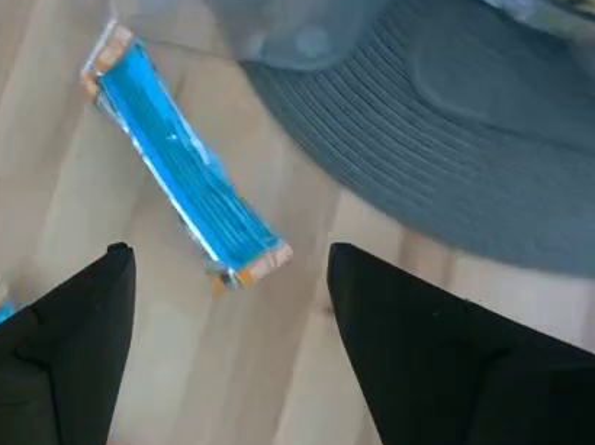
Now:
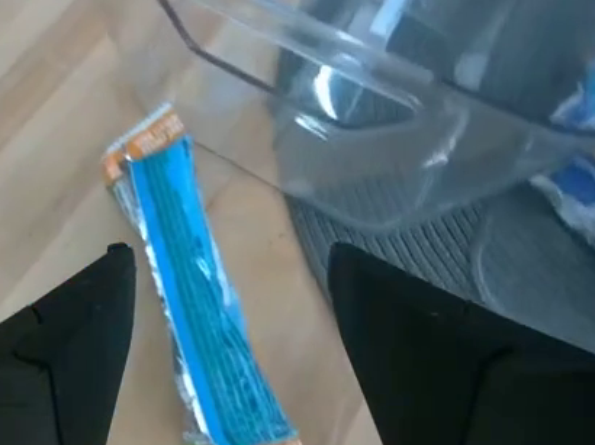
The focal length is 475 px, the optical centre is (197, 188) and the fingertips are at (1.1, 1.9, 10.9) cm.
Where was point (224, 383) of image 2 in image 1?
[218, 220]
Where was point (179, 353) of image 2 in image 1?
[178, 210]
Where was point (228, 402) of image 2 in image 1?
[225, 232]
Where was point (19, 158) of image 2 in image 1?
[16, 102]
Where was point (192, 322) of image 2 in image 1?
[182, 184]
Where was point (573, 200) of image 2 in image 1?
out of view
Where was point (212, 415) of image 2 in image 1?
[217, 244]
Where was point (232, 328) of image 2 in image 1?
[215, 179]
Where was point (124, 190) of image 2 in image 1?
[104, 101]
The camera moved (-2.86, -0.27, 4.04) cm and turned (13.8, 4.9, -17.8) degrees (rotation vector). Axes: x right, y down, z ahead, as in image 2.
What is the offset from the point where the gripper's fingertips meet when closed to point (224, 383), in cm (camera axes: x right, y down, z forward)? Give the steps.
Match in image 1: (218, 220)
Lens distortion: small
With the camera's turn undone = (218, 220) rotated by (-13.8, -4.9, 17.8) degrees = (148, 336)
Shift in x = 148 − 224 = -76 px
Pixels from centre = 148 − 197 = -49 px
Depth = (focal length × move right − pixels from centre × move ahead) ÷ shift = (475 × (-2.86) − (-49) × 4.04) ÷ (-76) = (-1358.5 − (-197.96)) ÷ (-76) = -1160.54 ÷ (-76) = 15.3 cm
Right of the camera = (x − centre x) × depth ÷ focal length = (224 − 197) × 15.3 ÷ 475 = 0.9 cm
Down from the camera = (y − centre y) × depth ÷ focal length = (383 − 188) × 15.3 ÷ 475 = 6.3 cm
Offset = (right, down, depth) − fingertips = (0.9, 6.3, 15.3) − (1.1, 1.9, 10.9) = (-0.2, 4.4, 4.4) cm
If I closed now, would that point be between the fingertips? no
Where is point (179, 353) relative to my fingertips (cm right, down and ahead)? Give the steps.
Match in image 1: (178, 210)
Lens distortion: small
With the camera's turn undone = (178, 210) rotated by (-13.8, -4.9, 17.8) degrees = (112, 313)
Shift in x = 112 − 179 = -67 px
Pixels from centre = 112 − 197 = -85 px
Depth = (focal length × move right − pixels from centre × move ahead) ÷ shift = (475 × (-2.86) − (-85) × 4.04) ÷ (-67) = (-1358.5 − (-343.4)) ÷ (-67) = -1015.1 ÷ (-67) = 15.2 cm
Right of the camera = (x − centre x) × depth ÷ focal length = (179 − 197) × 15.2 ÷ 475 = -0.6 cm
Down from the camera = (y − centre y) × depth ÷ focal length = (353 − 188) × 15.2 ÷ 475 = 5.3 cm
Offset = (right, down, depth) − fingertips = (-0.6, 5.3, 15.2) − (1.1, 1.9, 10.9) = (-1.7, 3.4, 4.3) cm
If I closed now, would that point be between the fingertips? no
